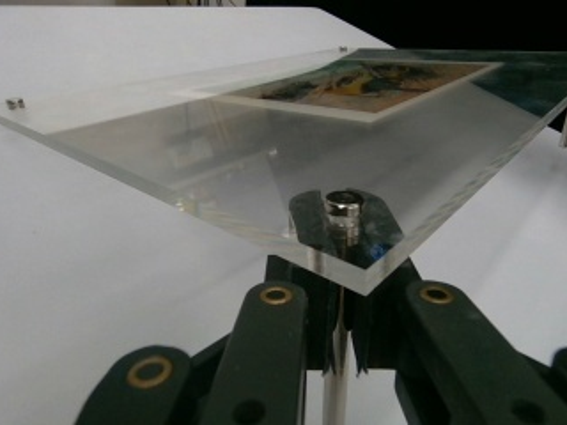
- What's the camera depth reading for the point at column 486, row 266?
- 20.6cm.
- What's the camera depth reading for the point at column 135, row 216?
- 18.3cm.
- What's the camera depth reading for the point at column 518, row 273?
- 20.8cm.
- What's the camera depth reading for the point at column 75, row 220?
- 17.5cm.
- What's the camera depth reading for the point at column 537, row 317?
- 18.5cm.
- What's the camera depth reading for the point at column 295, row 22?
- 47.6cm.
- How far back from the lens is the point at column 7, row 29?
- 30.1cm.
